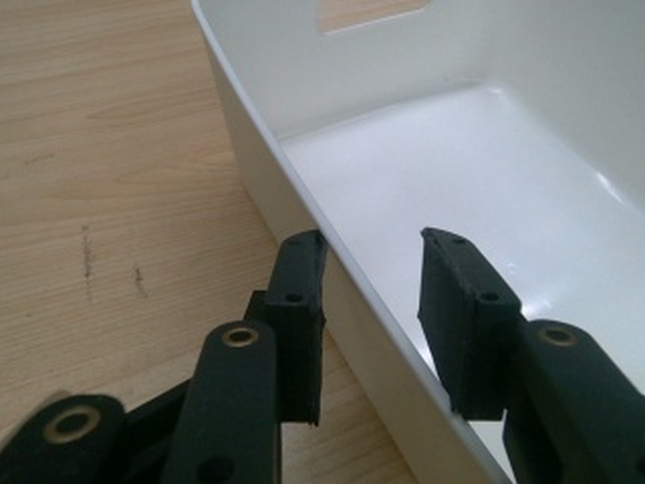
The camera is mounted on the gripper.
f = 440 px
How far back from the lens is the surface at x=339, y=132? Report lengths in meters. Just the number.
0.25

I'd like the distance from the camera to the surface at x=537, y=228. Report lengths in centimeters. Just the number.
21

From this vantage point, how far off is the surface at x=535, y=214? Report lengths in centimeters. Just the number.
22

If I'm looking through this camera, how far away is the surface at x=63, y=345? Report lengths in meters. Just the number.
0.18

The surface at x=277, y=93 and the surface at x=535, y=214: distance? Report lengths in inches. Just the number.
6

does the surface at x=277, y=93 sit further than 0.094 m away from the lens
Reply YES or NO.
YES

